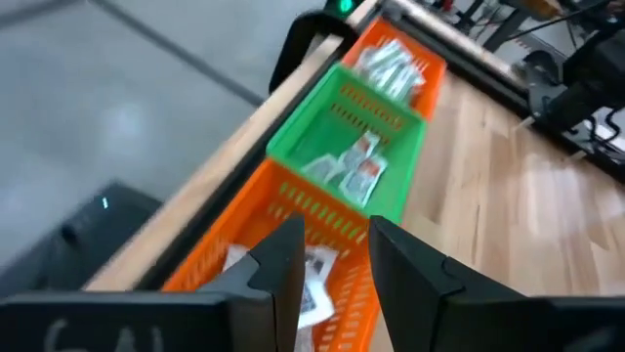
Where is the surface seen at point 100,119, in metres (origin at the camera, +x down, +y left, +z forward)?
(-0.219, 0.800, 1.168)

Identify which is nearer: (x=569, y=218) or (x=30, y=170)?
(x=569, y=218)

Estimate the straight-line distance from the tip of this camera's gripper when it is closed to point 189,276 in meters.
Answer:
0.113

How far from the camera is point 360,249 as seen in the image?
0.790ft

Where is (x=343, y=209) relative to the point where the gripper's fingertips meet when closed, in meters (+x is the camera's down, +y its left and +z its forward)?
(0.003, -0.011, 0.119)

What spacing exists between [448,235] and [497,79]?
0.380 metres

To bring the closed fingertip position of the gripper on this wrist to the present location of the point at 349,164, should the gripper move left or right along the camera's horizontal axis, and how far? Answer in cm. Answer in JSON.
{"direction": "right", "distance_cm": 2.4}

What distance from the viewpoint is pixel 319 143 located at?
0.324 m

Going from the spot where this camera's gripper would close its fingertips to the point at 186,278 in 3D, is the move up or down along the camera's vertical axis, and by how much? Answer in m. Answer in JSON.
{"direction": "down", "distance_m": 0.036}

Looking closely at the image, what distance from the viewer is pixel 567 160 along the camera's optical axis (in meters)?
0.523

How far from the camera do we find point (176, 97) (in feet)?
4.440

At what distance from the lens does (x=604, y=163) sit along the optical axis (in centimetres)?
54.3

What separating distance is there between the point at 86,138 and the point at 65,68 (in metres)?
0.355

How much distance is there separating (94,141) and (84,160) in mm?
89

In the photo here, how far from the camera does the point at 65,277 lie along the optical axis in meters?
0.454

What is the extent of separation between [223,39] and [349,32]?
147.3cm

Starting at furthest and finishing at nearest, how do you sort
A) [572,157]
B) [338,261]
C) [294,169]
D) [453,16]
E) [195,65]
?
[453,16], [195,65], [572,157], [338,261], [294,169]

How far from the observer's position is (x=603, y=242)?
1.411 ft

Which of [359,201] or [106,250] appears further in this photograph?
[106,250]

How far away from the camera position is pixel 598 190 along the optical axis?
506 mm

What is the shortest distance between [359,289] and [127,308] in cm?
20.0

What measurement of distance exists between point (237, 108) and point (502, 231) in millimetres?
1290

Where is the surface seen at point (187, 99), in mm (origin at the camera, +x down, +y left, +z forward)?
(-346, 552, 1375)

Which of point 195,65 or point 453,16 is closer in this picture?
point 195,65

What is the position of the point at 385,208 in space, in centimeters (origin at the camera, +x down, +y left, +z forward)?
(2.4, -5.7, 25.6)

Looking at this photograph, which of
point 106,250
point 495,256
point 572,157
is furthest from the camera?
point 572,157

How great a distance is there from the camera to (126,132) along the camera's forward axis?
3.870 ft
